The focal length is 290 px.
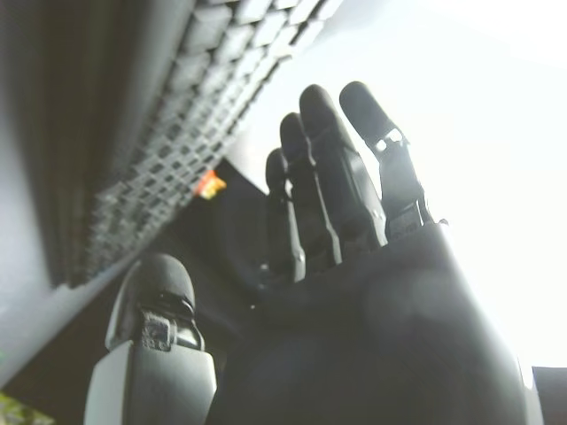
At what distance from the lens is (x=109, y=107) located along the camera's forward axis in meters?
0.10

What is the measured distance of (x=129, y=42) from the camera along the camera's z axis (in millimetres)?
78

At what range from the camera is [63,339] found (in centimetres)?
61.7

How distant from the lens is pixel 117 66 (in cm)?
8.5
